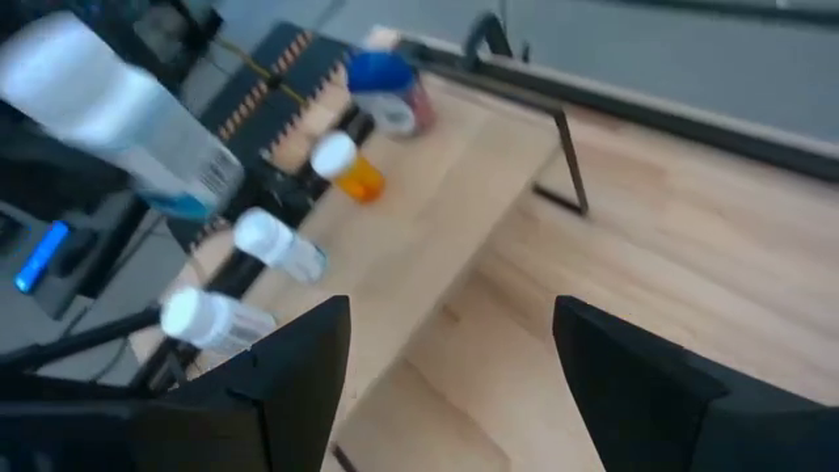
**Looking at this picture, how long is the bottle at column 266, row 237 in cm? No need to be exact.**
Estimated 9 centimetres.

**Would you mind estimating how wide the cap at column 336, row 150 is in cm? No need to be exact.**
My estimate is 5 centimetres.

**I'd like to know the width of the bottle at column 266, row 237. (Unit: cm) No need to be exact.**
The bottle at column 266, row 237: about 4 centimetres.

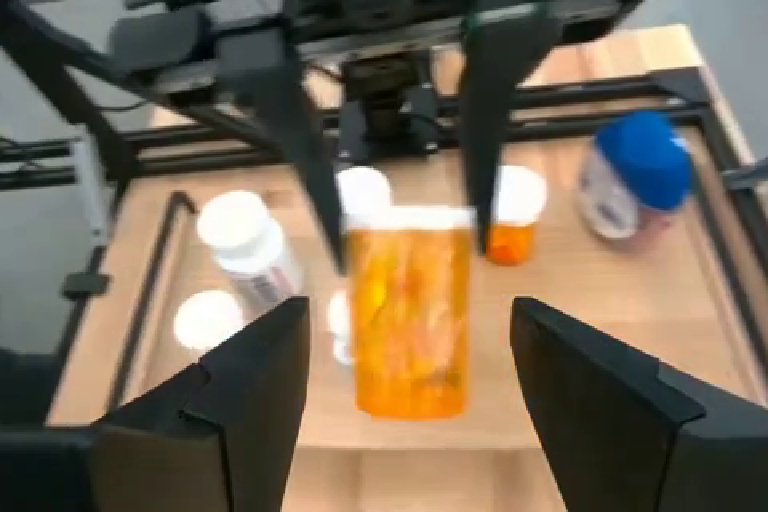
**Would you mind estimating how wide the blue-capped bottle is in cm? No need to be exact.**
My estimate is 7 centimetres.

